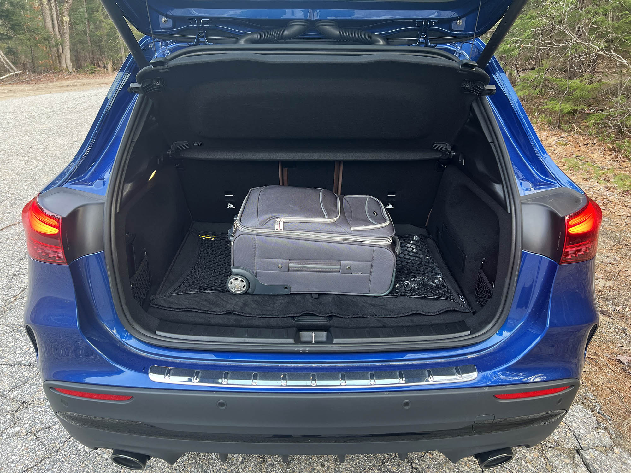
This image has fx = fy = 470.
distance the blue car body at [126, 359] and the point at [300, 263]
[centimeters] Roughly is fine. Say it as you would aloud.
sixty-four centimetres

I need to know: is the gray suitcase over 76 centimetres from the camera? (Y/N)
Y

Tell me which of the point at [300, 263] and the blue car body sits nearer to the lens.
the blue car body

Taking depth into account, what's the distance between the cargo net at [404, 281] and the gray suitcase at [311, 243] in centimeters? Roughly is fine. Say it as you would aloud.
forty-four centimetres

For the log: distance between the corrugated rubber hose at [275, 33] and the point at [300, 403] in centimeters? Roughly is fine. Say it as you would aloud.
one hundred twenty-one centimetres

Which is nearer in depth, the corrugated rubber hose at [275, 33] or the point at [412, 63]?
the point at [412, 63]

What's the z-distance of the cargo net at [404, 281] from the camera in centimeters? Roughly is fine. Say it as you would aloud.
one hundred eighty centimetres

